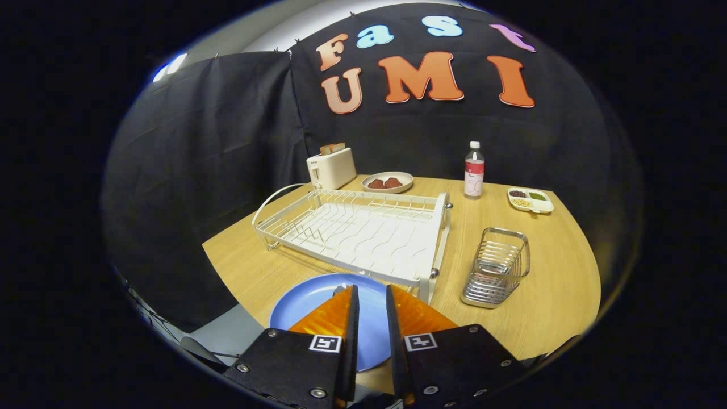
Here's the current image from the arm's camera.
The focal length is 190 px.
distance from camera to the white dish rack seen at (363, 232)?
around 418mm
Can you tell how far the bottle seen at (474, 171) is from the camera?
around 450mm
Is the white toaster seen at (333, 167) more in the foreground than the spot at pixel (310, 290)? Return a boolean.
false
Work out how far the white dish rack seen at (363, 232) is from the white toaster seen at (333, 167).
around 361mm
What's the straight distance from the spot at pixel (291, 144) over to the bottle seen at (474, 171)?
around 955mm
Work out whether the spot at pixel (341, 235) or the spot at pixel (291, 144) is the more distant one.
the spot at pixel (291, 144)
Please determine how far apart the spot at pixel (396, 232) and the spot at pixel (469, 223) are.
around 180mm
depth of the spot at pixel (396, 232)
around 401mm
